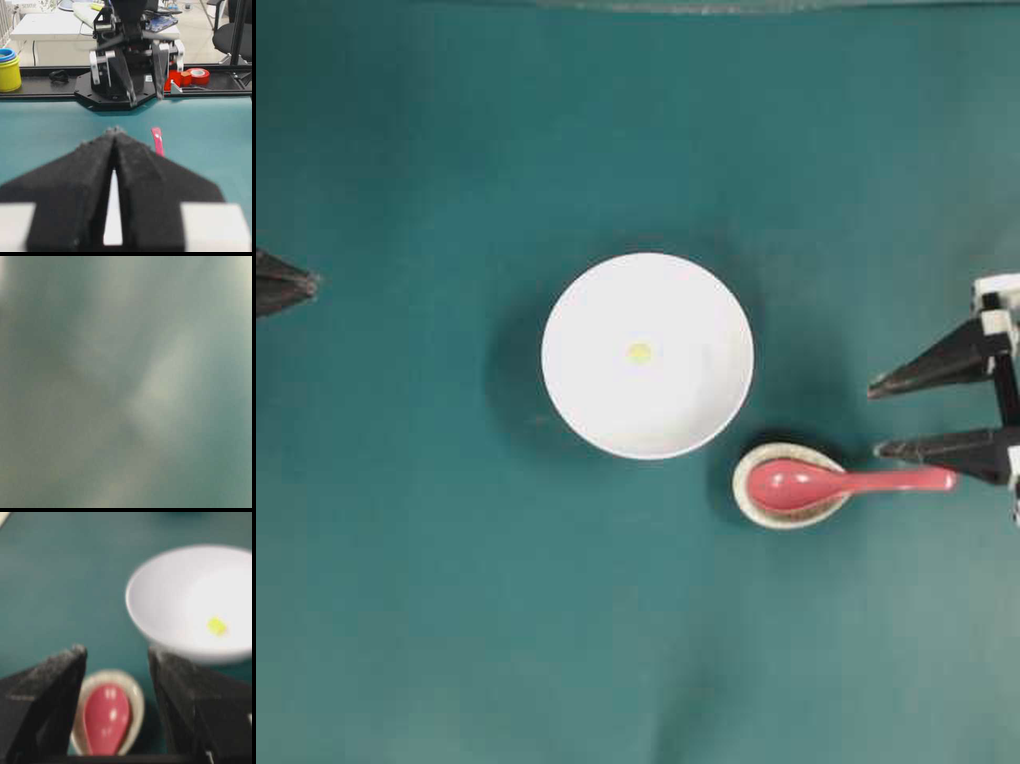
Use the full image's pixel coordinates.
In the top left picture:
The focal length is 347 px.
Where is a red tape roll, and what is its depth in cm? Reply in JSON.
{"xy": [196, 76], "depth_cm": 86.5}
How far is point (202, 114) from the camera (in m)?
0.74
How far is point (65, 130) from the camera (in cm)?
69.7
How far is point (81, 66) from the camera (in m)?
0.93
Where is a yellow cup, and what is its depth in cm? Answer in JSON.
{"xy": [2, 73], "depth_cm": 81.7}
